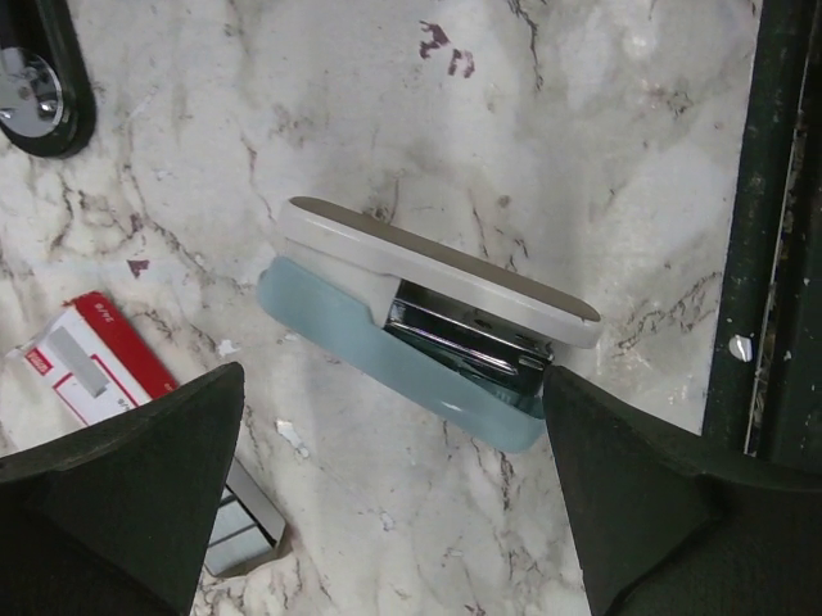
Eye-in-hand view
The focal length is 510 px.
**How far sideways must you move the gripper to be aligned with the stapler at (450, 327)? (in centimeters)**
right by 1.8

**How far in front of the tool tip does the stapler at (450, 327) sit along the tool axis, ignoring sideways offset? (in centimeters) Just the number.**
1.6

